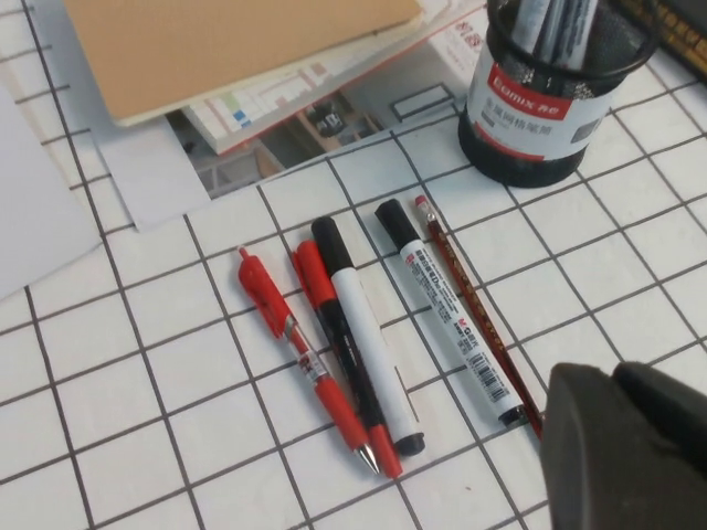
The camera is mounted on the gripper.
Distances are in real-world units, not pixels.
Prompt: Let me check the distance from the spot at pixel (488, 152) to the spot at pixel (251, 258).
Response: 0.158 meters

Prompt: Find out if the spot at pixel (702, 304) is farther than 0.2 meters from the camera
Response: yes

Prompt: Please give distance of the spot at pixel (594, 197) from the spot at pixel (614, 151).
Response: 0.041 meters

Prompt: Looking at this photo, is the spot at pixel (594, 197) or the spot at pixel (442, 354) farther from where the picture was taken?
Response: the spot at pixel (594, 197)

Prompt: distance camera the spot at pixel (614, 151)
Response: 0.442 meters

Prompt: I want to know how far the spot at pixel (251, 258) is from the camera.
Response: 0.380 meters

